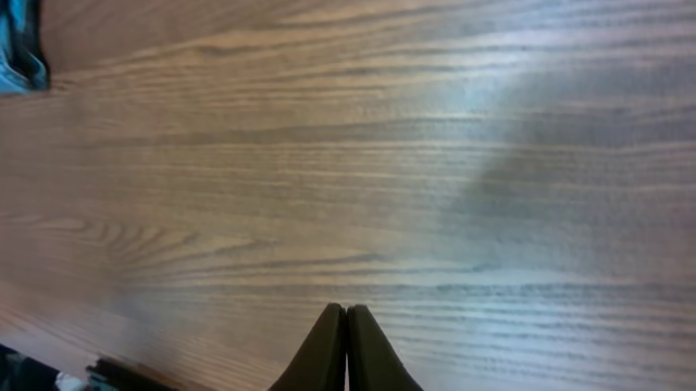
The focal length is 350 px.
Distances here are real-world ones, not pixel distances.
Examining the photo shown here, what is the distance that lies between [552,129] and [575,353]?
135mm

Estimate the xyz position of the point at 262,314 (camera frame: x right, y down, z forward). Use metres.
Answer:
(-0.074, 0.109, 0.319)

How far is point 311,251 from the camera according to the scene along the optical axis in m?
0.28

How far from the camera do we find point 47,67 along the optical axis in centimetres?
36.9

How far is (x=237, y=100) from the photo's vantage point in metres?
0.27

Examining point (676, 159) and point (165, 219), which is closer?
point (676, 159)

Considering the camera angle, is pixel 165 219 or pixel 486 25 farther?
pixel 165 219

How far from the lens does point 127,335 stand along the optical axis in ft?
1.43

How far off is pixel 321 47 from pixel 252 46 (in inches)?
2.23

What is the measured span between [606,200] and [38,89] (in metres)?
0.53

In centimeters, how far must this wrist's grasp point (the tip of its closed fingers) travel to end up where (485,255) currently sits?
15.1

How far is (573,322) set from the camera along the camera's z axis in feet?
0.67

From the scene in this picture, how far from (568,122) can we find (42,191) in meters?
0.56

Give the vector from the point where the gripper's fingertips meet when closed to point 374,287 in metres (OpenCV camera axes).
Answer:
(0.022, 0.034, 0.164)

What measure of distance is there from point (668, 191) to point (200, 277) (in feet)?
1.17

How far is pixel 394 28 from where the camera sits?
208 mm

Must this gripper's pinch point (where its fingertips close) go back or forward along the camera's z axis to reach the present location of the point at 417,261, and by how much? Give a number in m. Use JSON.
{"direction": "forward", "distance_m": 0.144}

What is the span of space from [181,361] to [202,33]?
0.35 metres

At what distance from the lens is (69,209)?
0.42m

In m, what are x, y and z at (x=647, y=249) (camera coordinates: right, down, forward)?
(0.156, 0.029, 0.180)

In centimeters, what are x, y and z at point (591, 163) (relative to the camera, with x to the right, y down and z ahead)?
(12.8, -1.6, 18.2)

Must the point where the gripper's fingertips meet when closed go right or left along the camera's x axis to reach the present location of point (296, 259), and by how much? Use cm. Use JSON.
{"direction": "left", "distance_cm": 3.9}

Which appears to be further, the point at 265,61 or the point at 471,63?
the point at 265,61

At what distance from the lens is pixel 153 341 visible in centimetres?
41.4

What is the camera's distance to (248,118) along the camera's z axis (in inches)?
10.66

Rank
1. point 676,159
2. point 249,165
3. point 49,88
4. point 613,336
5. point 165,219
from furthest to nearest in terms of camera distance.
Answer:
point 49,88 → point 165,219 → point 249,165 → point 613,336 → point 676,159

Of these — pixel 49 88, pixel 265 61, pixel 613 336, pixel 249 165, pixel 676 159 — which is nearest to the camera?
pixel 676 159
